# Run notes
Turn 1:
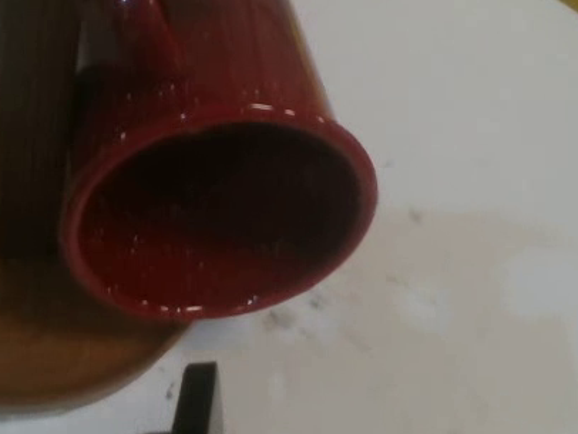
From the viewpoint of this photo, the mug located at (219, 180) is 336 mm away.
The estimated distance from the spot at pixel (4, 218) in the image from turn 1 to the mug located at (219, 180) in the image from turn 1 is 82 mm.
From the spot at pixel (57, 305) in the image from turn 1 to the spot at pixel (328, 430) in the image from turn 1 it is 114 mm.
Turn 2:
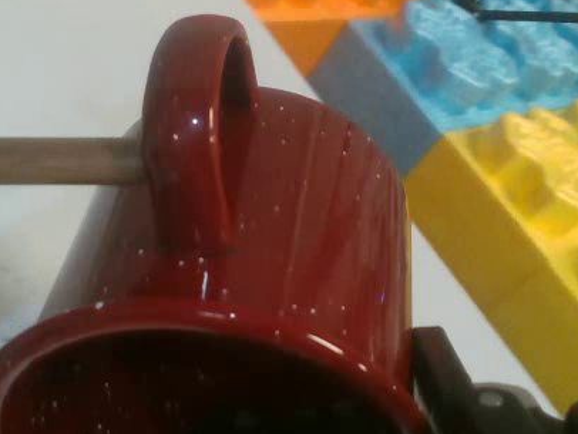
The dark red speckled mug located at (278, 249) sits 151 mm from the camera.
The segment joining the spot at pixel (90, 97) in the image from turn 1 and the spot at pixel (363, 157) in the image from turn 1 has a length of 85 mm.
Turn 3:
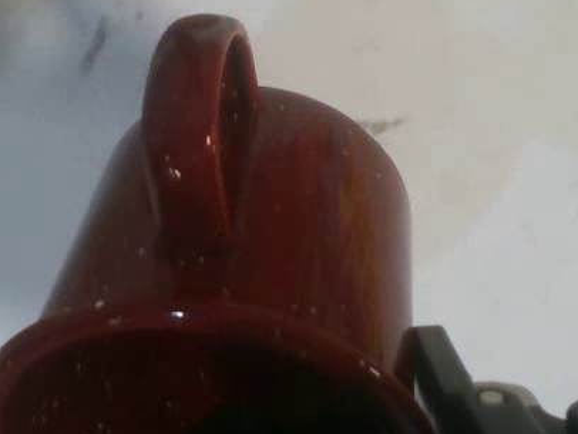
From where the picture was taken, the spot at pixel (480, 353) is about 375 mm away.
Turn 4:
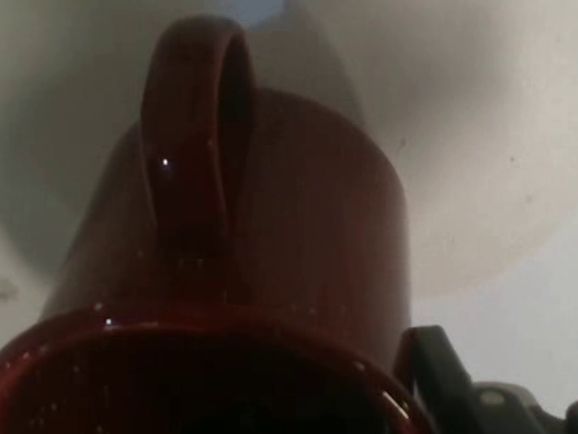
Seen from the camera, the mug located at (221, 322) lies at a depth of 131 mm.
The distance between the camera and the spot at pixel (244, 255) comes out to 146 mm.
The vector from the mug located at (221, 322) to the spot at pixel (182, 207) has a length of 21 mm.
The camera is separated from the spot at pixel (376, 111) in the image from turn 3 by 354 mm.
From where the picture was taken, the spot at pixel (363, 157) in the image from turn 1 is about 262 mm away.
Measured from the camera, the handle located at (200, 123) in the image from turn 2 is 136 mm away.
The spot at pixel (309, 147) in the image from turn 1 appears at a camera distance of 307 mm.
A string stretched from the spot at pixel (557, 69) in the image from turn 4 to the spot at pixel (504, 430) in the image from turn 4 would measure 131 mm.
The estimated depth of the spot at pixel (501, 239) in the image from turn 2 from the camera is 802 mm.
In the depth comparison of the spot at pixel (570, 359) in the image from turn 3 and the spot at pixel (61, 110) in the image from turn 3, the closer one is the spot at pixel (61, 110) in the image from turn 3.
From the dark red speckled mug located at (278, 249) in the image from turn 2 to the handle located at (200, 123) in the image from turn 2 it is 28 mm.
